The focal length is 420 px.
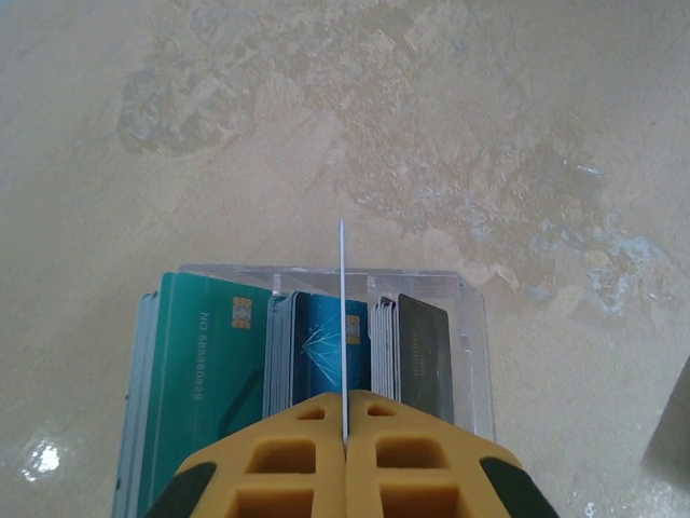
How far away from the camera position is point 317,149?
0.225 metres

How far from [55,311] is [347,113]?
0.604ft

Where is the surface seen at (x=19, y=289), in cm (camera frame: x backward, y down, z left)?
(-21.9, 1.8, 16.9)

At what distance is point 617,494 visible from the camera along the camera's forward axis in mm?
170

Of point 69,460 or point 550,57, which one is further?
point 550,57

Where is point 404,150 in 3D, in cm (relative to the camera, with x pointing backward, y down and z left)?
(-22.0, -5.5, -3.4)

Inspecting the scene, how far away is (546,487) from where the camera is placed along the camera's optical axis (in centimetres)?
17.3

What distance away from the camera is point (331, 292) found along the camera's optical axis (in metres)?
0.153

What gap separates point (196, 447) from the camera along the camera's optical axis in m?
0.126

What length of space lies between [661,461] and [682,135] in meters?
0.155

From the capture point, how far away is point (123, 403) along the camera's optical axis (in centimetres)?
19.8

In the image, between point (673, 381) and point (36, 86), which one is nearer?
point (673, 381)

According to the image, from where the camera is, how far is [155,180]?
0.750 feet

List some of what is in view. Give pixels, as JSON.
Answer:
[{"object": "clear box", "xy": [474, 325]}, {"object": "credit card", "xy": [343, 325]}]

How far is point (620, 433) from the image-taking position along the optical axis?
0.176 meters

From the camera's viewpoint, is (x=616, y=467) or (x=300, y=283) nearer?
(x=300, y=283)

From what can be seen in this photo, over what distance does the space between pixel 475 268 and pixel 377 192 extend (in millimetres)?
61

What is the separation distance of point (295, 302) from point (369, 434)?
0.240 ft
